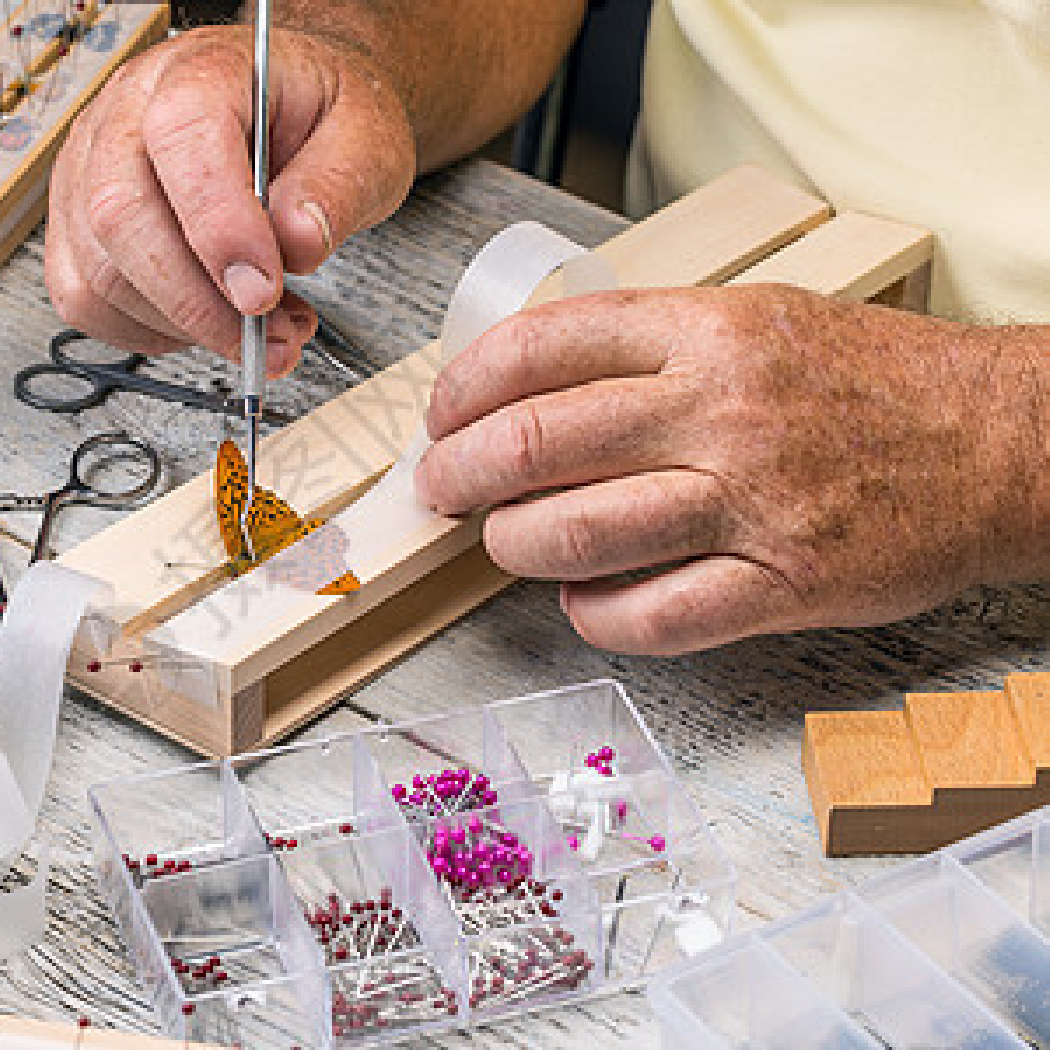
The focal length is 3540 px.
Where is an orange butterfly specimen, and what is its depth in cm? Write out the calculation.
Position in the image: (274, 530)
Endpoints: (215, 481), (358, 589)
Apparent size = √((358 - 215)² + (589 - 481)²) = 179 px
Real size ≈ 5.1 cm
Distance = focal length × real size / apparent size = 3540 × 5.1 / 179 = 100.9 cm
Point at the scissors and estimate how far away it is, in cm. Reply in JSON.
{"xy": [50, 505], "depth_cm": 104.4}
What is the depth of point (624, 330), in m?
0.991
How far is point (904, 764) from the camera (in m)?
0.953
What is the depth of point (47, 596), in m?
0.966
